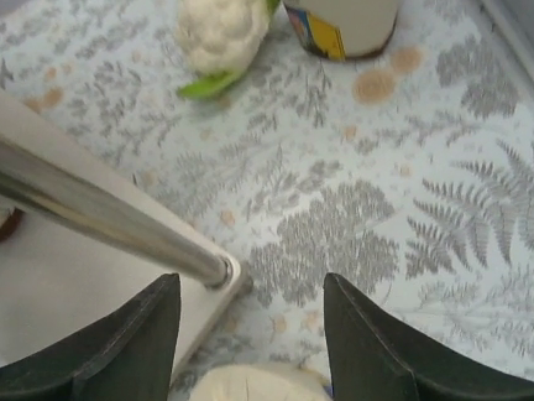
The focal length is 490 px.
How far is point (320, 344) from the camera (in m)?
0.421
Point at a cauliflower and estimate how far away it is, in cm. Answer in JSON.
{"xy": [220, 25], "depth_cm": 46.0}
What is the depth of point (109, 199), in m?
0.244
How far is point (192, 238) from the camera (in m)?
0.413
